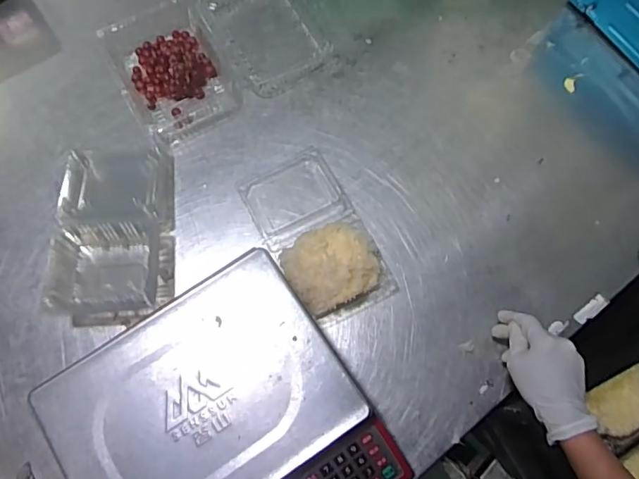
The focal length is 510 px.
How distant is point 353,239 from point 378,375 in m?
0.175

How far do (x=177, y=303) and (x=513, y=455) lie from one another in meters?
0.491

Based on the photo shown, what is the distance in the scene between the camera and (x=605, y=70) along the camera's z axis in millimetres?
730

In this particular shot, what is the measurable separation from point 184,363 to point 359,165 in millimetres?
355

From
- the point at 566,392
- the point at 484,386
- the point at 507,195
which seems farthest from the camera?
the point at 507,195

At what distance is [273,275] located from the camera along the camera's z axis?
568 mm

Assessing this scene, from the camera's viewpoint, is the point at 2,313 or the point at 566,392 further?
the point at 2,313

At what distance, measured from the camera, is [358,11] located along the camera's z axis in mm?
782

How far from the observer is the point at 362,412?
1.715ft

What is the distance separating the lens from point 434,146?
2.361 ft

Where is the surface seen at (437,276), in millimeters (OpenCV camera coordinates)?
(155, 49, 670)

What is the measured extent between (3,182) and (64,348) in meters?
0.252

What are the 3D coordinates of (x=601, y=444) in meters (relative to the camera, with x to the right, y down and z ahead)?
(0.269, 0.196, 0.484)

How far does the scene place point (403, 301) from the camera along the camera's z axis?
2.170 ft

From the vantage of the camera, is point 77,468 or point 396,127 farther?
point 396,127

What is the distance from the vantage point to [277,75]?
750 millimetres

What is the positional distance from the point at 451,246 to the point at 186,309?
35.1cm

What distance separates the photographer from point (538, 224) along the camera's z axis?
0.683m

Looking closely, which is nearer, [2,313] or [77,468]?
[77,468]

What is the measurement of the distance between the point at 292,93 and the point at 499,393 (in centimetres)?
49.6

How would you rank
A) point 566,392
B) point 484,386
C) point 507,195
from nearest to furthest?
point 566,392
point 484,386
point 507,195

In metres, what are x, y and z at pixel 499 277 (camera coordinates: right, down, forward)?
(0.235, 0.050, 0.663)

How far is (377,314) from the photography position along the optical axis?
0.658 m
